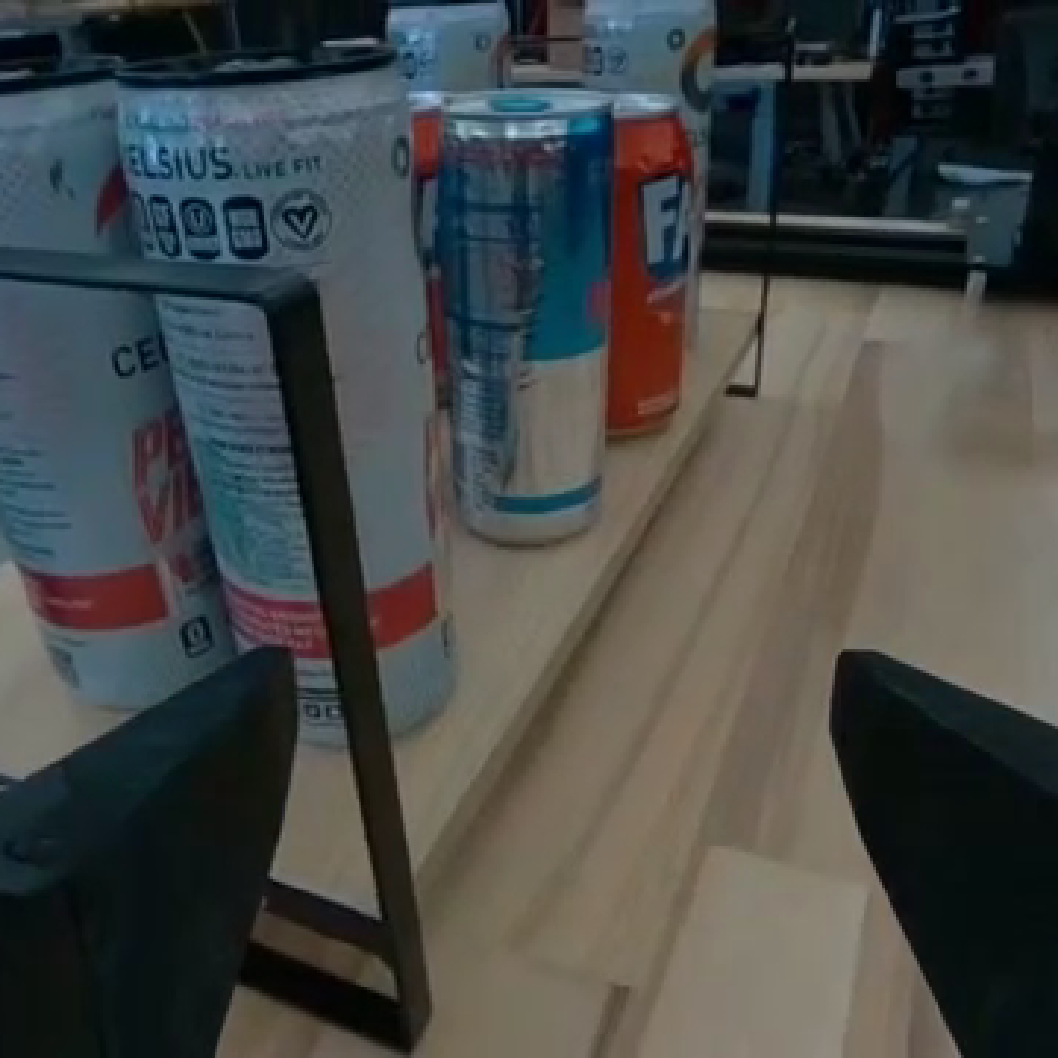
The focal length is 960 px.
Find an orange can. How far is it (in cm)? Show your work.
Pixel: (656, 192)
Opposite edges: (648, 431), (656, 96)
Size in the image = √((656 - 648)² + (431 - 96)²) = 335 px
True size ≈ 12.2 cm
Distance = focal length · true size / size in the image = 960 · 12.2 / 335 = 35.0 cm
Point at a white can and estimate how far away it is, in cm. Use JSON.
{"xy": [459, 48], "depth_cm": 41.6}
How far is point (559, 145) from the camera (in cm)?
25.3
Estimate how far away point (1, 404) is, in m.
0.204
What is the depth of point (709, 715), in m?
0.309
